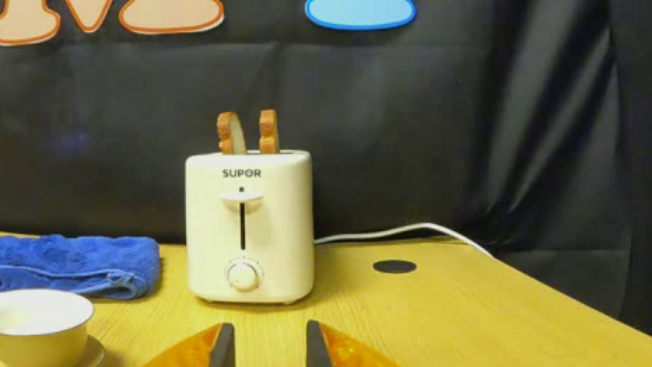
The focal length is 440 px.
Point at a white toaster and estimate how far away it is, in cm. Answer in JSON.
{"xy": [246, 188], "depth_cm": 42.4}
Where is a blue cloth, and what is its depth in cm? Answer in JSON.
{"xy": [102, 268], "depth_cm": 45.3}
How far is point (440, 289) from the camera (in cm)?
44.9
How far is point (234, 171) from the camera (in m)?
0.425
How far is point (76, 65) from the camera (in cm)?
63.0
